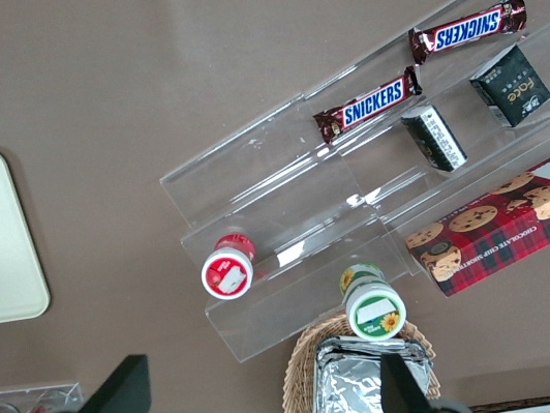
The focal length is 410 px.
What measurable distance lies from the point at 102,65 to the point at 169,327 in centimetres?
37.5

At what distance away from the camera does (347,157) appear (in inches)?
22.07

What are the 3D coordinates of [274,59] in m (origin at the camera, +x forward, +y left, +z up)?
(0.536, 0.000, 0.189)

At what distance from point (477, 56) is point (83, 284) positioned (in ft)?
2.04

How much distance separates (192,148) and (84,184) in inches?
6.20

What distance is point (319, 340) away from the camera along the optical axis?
58.0 centimetres

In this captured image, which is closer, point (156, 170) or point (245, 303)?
point (245, 303)

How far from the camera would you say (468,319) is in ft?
1.97

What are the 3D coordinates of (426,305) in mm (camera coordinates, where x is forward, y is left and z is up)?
(598, -225, -148)

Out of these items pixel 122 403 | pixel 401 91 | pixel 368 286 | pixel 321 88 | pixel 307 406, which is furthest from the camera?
pixel 307 406

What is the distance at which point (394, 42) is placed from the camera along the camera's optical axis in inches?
20.67

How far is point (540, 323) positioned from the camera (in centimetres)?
59.8

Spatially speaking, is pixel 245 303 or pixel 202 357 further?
pixel 202 357

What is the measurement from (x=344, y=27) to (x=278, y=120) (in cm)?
14.3

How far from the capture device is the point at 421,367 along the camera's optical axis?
544 millimetres

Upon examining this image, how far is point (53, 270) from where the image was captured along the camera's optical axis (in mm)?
607

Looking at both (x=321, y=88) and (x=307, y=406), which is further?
(x=307, y=406)

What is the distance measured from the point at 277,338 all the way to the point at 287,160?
0.23m

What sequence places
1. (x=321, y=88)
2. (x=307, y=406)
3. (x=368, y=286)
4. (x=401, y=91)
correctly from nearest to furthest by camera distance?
(x=368, y=286)
(x=401, y=91)
(x=321, y=88)
(x=307, y=406)

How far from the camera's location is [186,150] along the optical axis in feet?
1.84

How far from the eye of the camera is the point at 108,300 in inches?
24.20

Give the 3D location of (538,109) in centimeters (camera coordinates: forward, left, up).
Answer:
(45.7, -29.8, 11.0)

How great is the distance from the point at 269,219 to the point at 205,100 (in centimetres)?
18.0
